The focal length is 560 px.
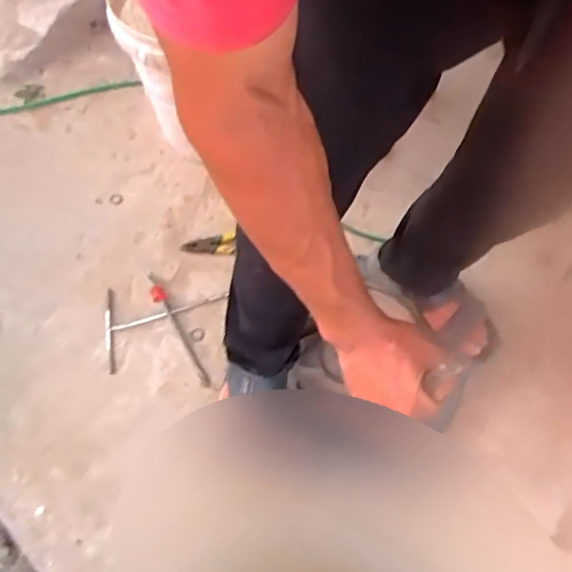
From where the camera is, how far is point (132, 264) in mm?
1194

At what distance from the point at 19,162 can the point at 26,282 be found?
35.2cm

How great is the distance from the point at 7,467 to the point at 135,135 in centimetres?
76.9

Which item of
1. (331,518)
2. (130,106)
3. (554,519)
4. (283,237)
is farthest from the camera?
(130,106)

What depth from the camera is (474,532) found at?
96.5cm

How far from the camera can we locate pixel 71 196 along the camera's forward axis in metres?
1.285

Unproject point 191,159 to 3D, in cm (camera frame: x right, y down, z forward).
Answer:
(-22.3, -29.9, 131.3)

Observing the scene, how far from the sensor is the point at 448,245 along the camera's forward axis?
78.7cm

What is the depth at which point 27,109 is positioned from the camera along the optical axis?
1.429m

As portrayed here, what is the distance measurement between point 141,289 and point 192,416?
0.964ft

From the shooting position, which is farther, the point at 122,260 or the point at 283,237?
the point at 122,260

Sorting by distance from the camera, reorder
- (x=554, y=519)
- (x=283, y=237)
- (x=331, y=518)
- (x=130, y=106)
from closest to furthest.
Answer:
(x=283, y=237) → (x=554, y=519) → (x=331, y=518) → (x=130, y=106)

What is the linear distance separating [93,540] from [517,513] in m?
0.732

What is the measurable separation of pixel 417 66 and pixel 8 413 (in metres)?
0.953

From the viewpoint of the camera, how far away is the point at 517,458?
3.323 feet

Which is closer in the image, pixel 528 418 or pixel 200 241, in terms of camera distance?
pixel 528 418

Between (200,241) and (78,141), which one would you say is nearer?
(200,241)

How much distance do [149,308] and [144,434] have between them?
0.840 feet

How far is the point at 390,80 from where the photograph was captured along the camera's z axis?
1.987 ft

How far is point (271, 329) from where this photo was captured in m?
0.828

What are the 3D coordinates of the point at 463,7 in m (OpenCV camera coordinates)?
(0.186, -0.293, 0.585)

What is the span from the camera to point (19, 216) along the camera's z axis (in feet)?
4.211

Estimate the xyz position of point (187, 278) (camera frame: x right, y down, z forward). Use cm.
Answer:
(-20.9, -1.7, 118.3)
